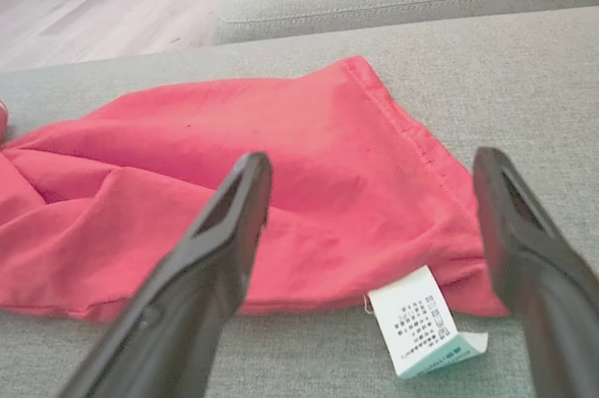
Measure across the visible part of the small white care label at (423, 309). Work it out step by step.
Physical size ≈ 3.5 cm
Edges: (410, 273), (445, 366)
Apparent size = sqrt((445 - 410)^2 + (366 - 273)^2) = 99 px
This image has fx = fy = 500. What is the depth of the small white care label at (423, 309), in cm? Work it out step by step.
Distance from the camera = focal length * physical size / apparent size = 500 * 3.5 / 99 = 17.7 cm
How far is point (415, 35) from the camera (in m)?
0.416
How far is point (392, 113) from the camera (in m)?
0.288
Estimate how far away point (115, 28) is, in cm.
163.7
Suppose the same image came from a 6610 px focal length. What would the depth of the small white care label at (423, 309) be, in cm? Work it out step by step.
Distance from the camera = focal length * physical size / apparent size = 6610 * 3.5 / 99 = 233.7 cm
